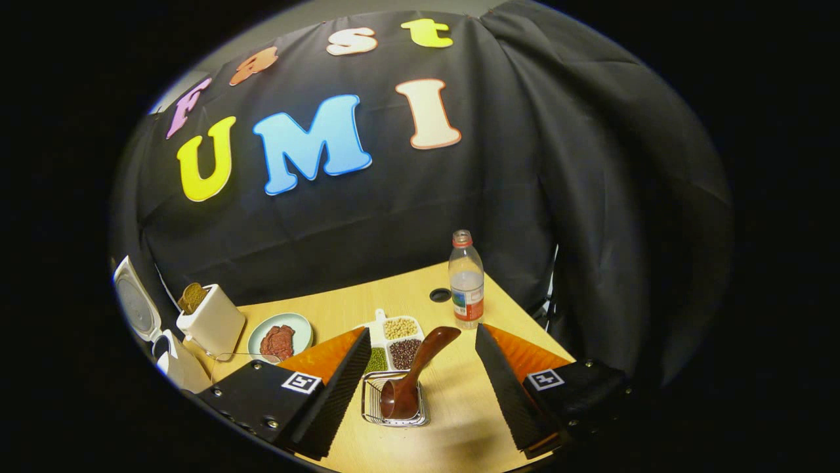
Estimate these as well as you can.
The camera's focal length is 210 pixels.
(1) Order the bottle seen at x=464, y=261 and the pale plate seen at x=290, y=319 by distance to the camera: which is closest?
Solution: bottle
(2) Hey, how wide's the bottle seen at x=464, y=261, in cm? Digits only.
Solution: 5.4
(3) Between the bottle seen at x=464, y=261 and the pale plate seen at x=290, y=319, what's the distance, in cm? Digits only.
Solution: 46.9
